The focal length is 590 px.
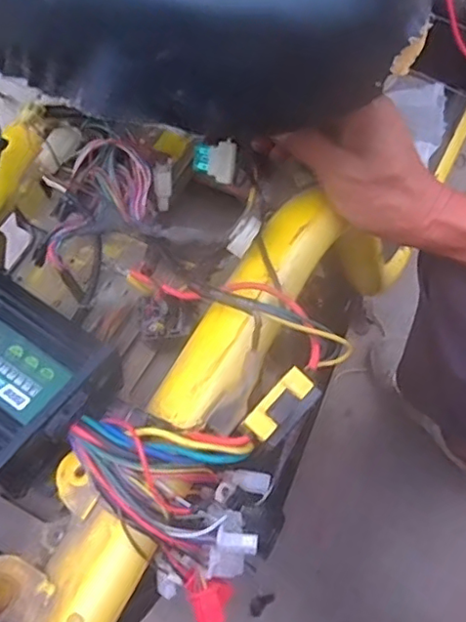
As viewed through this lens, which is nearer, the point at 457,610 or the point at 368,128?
the point at 368,128

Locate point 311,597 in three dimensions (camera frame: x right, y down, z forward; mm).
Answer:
(107, 381, 799)

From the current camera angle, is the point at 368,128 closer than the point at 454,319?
Yes

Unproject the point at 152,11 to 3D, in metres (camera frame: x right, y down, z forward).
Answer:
(-0.034, -0.131, 0.253)

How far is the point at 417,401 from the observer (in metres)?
0.76

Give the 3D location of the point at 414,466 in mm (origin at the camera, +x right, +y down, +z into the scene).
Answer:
(263, 223, 842)

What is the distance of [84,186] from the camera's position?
0.42m

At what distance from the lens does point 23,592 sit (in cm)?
29.4

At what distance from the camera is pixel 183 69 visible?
26.8cm

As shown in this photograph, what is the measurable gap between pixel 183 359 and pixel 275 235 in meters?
0.10

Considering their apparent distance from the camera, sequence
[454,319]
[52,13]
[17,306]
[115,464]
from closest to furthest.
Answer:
[52,13], [115,464], [17,306], [454,319]

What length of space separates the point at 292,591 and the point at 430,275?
1.767 feet

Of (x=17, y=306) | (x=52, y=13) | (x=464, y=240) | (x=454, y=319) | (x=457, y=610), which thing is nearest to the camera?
(x=52, y=13)

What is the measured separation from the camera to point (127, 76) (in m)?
0.27

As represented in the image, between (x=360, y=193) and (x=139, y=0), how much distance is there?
18.1 cm

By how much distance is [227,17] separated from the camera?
10.00 inches

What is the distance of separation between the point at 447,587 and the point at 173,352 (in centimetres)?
60.9

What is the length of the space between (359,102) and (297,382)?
0.474ft

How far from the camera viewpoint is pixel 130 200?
1.285 feet

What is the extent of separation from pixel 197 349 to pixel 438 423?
0.52 metres

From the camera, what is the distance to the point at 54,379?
0.32m

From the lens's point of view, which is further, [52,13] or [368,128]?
[368,128]

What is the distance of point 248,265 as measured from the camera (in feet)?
1.20
